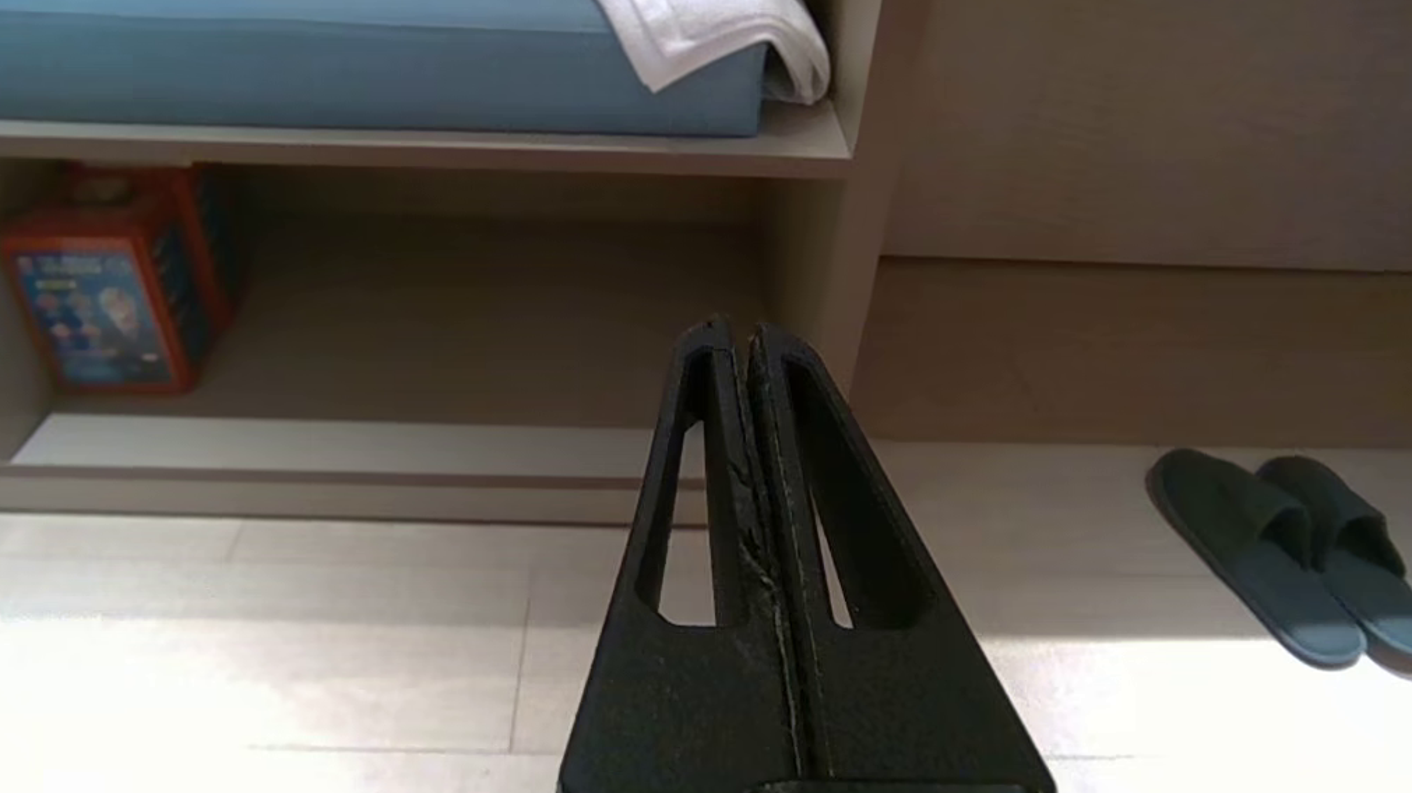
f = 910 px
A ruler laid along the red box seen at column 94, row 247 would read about 21.9 centimeters.
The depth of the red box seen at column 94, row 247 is 85.2 centimeters.
